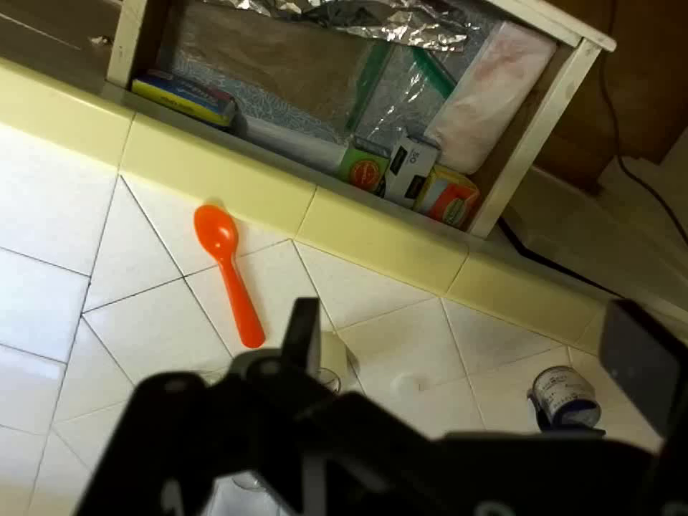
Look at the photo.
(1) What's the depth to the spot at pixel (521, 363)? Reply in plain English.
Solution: It's roughly 542 mm from the lens.
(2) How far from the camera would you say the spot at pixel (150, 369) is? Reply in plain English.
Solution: The camera is 535 mm from the spot at pixel (150, 369).
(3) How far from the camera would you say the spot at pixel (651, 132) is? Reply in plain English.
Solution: Close to 1394 mm.
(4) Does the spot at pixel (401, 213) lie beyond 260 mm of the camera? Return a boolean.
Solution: true
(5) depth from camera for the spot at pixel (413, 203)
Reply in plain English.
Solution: The depth is 601 mm.
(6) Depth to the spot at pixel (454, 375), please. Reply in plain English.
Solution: 548 mm from the camera.
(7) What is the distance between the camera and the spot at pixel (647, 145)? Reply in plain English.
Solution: Its depth is about 1409 mm.
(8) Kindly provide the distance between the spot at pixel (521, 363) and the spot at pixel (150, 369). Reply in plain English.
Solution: approx 379 mm
